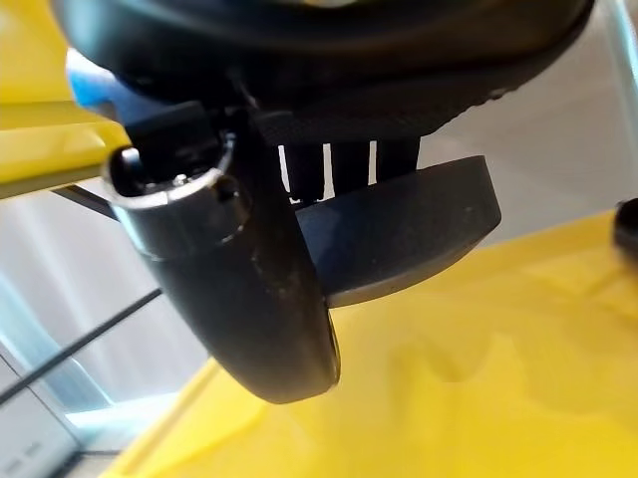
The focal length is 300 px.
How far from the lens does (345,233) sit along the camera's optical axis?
0.303 feet

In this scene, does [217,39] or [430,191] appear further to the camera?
[430,191]

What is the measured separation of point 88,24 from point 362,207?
0.073 m

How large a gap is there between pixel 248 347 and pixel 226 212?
0.112 ft

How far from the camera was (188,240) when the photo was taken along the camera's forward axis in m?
0.055

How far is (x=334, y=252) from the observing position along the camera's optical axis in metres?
0.091

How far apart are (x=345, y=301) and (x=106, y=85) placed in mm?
74

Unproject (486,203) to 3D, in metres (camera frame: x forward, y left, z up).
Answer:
(0.101, -0.057, 0.014)

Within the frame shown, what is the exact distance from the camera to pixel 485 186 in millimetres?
103

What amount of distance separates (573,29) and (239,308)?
0.083 meters

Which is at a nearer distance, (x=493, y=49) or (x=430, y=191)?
(x=493, y=49)

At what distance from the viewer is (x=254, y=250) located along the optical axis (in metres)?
0.061

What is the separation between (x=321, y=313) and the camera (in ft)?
0.255

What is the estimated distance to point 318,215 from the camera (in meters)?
0.094

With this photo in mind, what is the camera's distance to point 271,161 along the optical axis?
0.215 feet

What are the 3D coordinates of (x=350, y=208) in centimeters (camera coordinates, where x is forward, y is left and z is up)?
(9.5, -1.1, 1.2)

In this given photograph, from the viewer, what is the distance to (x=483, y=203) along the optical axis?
10.1 cm

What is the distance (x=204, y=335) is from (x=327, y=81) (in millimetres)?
61

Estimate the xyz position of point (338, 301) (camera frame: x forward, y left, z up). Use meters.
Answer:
(0.089, -0.006, -0.016)
